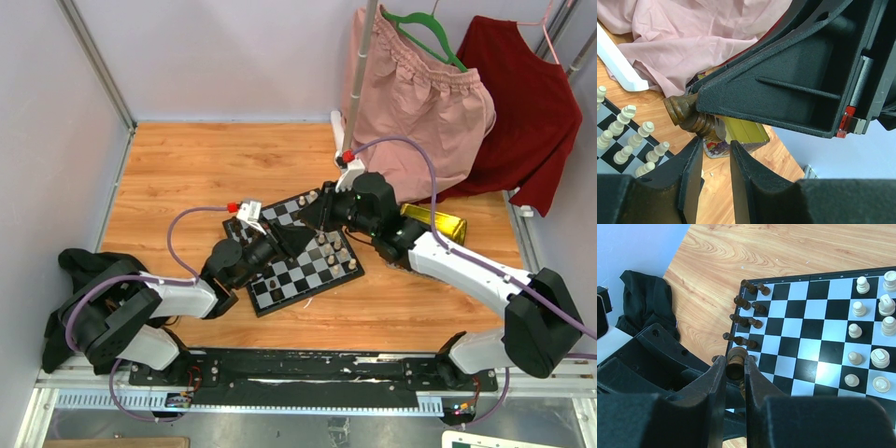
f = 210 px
**Which direction, left or right, aligns the end effector with the gold tray near (745,135)?
(A) right
(B) left**
(A)

**Which direction, left or right, aligns the end effector with the pink garment near (701,38)?
(A) left
(B) right**
(A)

**Along the direction of approach, how far does the gold tray near (745,135) lie ahead of the tips?
(A) 34.8 cm
(B) 54.2 cm
(C) 22.3 cm
(D) 14.3 cm**
(C)

